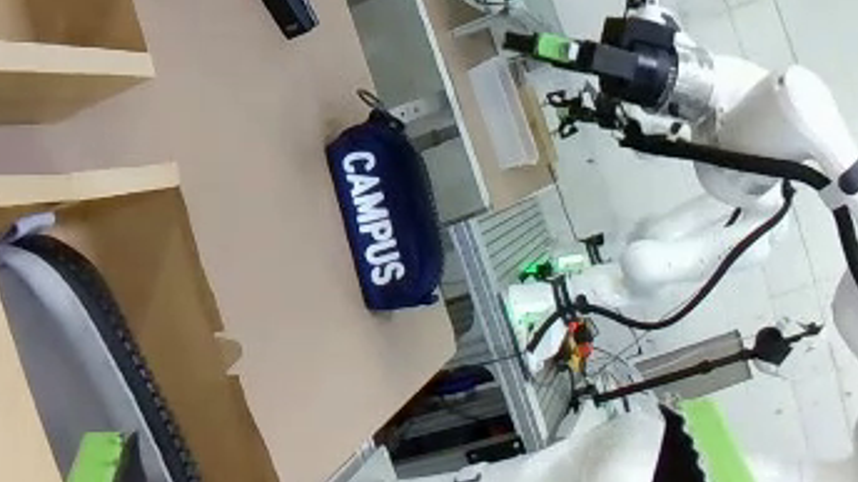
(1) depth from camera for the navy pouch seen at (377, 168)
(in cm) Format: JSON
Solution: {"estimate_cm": 102.2}
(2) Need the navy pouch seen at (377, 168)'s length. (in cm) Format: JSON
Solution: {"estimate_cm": 21.3}
